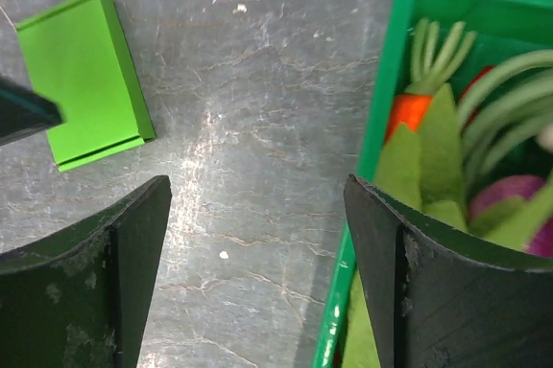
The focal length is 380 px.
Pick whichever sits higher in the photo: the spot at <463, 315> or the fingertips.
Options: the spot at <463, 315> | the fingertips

the fingertips

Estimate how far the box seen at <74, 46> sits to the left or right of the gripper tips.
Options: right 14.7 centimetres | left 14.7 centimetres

left 14.7 centimetres

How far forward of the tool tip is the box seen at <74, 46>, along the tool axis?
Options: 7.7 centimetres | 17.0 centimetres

17.0 centimetres

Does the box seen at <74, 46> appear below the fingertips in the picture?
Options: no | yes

no

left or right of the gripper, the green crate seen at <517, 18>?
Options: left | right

right

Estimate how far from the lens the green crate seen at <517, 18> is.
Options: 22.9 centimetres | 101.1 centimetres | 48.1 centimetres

22.9 centimetres

